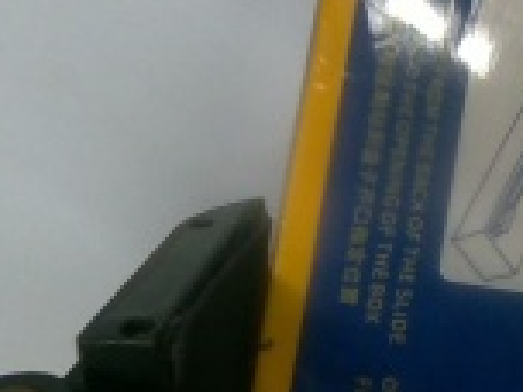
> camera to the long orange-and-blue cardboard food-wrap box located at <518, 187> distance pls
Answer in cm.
Approximately 7.3 centimeters.
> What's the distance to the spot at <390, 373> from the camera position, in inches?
Approximately 2.9 inches.
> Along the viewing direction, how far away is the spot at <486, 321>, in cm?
Approximately 7.3 centimeters.
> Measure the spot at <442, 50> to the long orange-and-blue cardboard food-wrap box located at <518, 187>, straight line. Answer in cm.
Approximately 1.7 centimeters.
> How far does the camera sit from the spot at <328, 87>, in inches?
Approximately 3.1 inches.
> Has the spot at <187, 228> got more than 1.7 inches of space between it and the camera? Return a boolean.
True
